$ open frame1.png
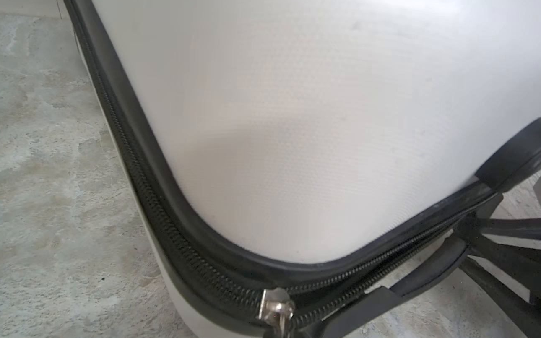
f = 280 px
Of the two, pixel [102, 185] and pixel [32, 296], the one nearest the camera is pixel [32, 296].
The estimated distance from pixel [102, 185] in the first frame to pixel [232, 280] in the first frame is 200 mm.
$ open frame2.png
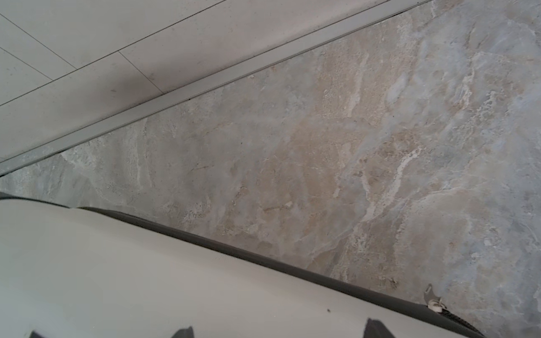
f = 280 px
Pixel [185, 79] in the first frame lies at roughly 70 mm from the camera.
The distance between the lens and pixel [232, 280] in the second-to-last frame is 89 mm.
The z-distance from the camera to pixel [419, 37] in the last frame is 316 mm.
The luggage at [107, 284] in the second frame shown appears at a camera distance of 113 mm.
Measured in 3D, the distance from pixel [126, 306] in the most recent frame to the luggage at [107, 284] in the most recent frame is 14 mm.
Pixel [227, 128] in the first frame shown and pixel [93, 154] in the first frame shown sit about 246 mm from each other.
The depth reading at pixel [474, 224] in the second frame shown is 258 mm.
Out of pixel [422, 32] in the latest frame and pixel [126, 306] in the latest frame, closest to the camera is pixel [126, 306] in the latest frame.
